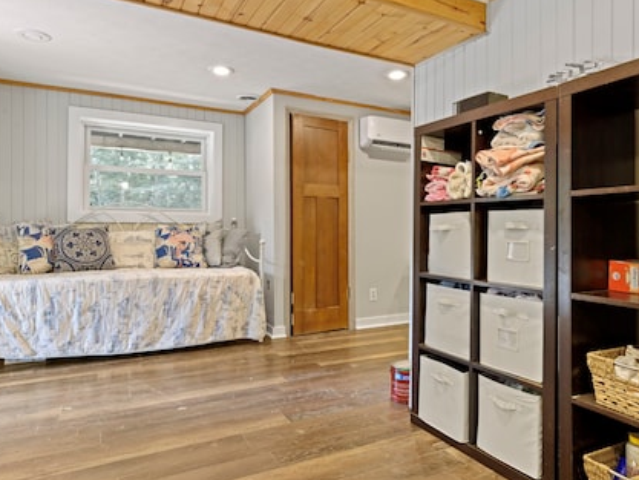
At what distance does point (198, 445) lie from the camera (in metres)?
2.18

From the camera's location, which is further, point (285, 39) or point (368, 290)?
point (368, 290)

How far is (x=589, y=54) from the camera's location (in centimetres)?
175

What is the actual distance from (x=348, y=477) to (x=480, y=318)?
0.85 m

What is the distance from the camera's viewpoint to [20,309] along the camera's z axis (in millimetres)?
3391

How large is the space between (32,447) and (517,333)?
87.6 inches

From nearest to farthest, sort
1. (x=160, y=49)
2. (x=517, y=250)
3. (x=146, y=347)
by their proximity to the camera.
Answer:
(x=517, y=250) → (x=160, y=49) → (x=146, y=347)

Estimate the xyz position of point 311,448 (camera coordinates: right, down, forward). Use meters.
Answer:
(-0.03, 0.95, 2.12)

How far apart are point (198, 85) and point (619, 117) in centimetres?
319

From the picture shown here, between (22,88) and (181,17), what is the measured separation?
7.47 ft

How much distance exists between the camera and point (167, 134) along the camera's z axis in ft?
14.8

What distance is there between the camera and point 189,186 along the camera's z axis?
4659mm

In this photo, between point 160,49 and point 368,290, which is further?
point 368,290

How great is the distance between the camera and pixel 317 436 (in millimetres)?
2236

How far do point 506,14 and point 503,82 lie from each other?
1.07 ft

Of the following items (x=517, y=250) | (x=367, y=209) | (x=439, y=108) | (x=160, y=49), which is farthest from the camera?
(x=367, y=209)

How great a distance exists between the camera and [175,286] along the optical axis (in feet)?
12.3

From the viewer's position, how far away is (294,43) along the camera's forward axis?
2899 mm

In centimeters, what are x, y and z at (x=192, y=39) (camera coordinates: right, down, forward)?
(-79, -126, 286)

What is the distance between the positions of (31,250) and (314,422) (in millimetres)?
2826

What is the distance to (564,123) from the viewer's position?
5.08ft

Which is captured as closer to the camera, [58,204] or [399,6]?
[399,6]

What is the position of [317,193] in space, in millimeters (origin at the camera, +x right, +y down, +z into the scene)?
(-2, -440, 4304)
